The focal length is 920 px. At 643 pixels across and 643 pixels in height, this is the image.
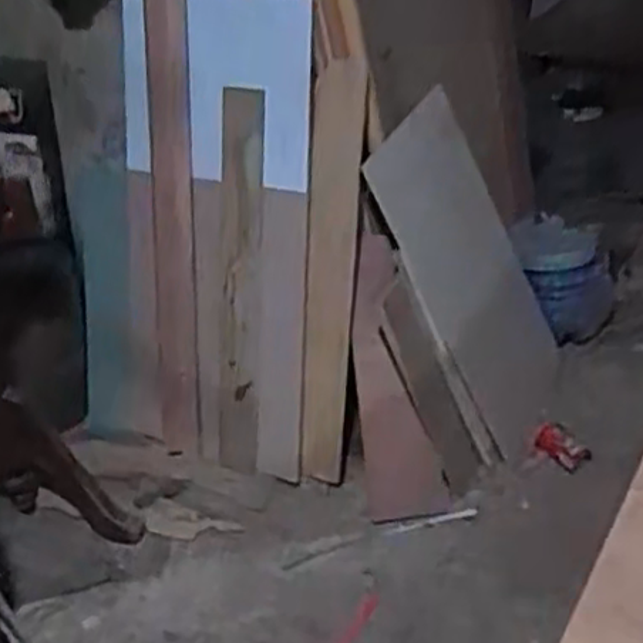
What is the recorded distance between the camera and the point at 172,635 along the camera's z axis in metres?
1.626

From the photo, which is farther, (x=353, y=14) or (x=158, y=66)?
(x=158, y=66)

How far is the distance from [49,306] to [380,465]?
0.739m

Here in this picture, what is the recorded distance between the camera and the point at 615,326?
7.029 ft

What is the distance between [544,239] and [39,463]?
1176mm

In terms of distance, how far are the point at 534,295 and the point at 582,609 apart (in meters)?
1.433

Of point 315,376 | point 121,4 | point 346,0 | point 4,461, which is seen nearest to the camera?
point 346,0

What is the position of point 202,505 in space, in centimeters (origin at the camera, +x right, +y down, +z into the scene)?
(-23.6, 36.4, 181.9)

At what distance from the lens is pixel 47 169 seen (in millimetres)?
1872

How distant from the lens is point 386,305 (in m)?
1.820

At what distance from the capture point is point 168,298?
6.005 feet

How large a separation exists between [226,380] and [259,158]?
459 millimetres

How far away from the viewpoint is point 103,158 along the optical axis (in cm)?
180.4

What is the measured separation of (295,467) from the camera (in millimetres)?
1905

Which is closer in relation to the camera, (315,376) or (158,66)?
(158,66)

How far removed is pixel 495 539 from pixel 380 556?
21.8 centimetres

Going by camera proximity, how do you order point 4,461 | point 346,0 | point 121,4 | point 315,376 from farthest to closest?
point 315,376 > point 4,461 > point 121,4 > point 346,0

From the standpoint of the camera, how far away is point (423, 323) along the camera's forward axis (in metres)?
1.823

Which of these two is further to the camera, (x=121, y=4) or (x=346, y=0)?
(x=121, y=4)

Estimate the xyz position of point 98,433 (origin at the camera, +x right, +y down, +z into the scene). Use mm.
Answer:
(-495, 248, 2021)

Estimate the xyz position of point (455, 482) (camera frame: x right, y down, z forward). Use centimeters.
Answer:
(26.4, 32.0, 186.8)

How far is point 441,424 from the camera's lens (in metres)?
1.875

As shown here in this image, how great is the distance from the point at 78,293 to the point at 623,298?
51.33 inches
